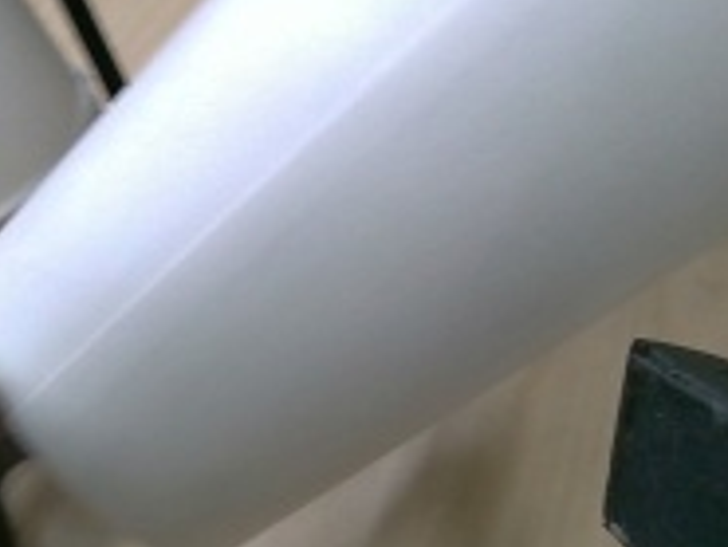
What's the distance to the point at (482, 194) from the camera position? 9.6 cm.
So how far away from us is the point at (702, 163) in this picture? 10.2 cm.
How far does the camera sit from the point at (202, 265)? Around 9.5 cm.
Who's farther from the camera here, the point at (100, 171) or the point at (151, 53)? My answer is the point at (151, 53).
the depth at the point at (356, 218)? Somewhere near 9.5 cm.
